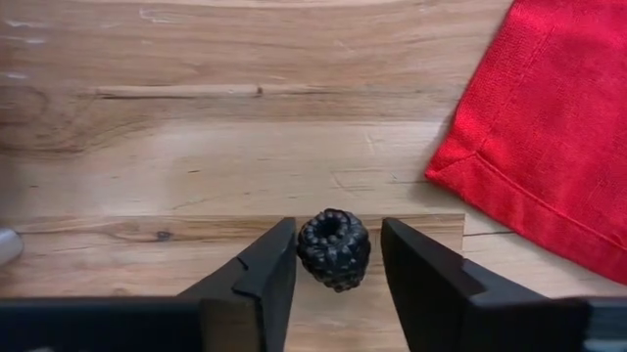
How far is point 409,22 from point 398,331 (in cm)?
11.2

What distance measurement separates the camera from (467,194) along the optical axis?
0.355 ft

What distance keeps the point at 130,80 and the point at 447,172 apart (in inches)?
4.26

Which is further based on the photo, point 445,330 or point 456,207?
point 456,207

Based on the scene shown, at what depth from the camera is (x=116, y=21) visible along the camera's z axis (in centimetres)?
9.8

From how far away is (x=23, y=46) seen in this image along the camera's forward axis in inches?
3.92

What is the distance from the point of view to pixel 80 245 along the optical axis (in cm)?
11.5

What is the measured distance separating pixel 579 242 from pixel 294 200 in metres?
0.102

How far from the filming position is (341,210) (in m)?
0.106

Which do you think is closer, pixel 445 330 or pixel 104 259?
pixel 445 330

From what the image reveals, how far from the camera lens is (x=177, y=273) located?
11.7cm

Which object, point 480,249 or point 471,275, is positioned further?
point 480,249

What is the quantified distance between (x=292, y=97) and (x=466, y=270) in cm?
7.1

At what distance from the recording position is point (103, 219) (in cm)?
11.3

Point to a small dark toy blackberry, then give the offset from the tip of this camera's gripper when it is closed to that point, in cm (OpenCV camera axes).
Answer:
[333,248], offset (-0.5, 0.3, -1.1)

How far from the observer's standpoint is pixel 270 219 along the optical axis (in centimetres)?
11.3

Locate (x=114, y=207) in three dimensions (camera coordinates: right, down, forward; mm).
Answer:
(-71, 10, 112)

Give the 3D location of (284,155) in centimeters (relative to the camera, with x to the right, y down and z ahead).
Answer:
(-1.0, -0.8, 10.8)
